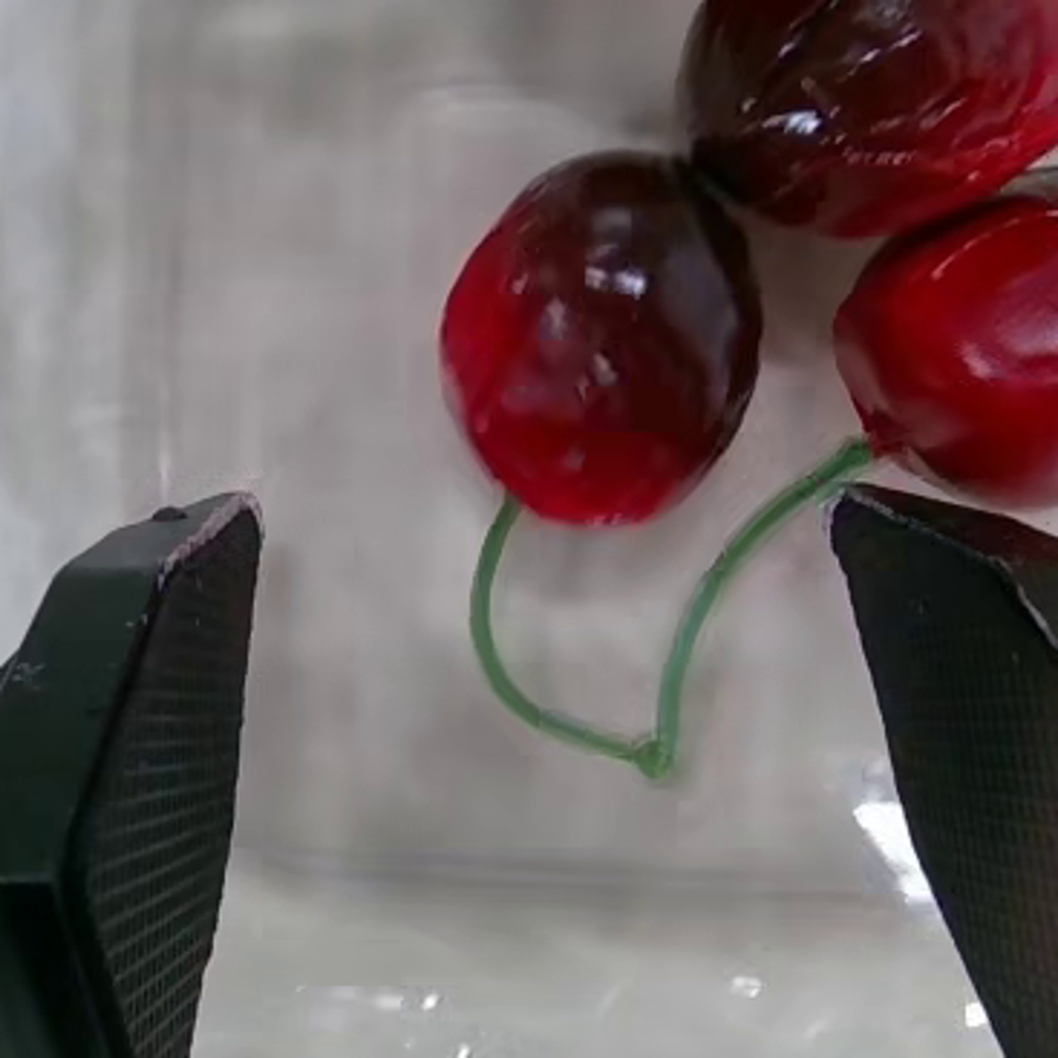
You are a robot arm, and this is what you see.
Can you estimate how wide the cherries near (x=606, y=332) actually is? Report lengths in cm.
Something like 2.9 centimetres.

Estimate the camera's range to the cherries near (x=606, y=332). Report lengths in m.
Somewhere near 0.091 metres.

